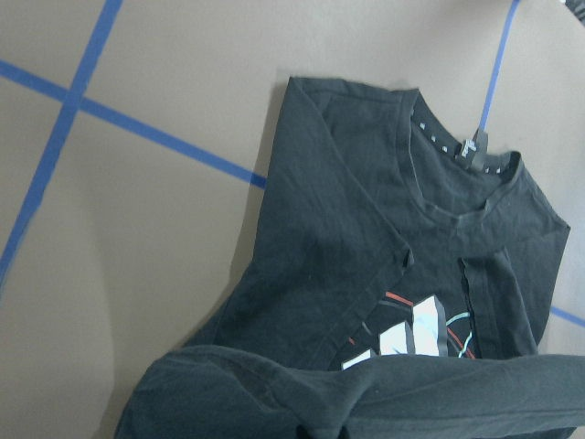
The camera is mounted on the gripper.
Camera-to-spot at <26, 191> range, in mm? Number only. 281
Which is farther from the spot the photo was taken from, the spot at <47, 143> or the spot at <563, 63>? spot at <563, 63>
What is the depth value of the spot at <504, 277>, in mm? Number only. 515
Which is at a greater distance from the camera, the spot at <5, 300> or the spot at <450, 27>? spot at <450, 27>
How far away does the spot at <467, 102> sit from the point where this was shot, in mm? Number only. 492
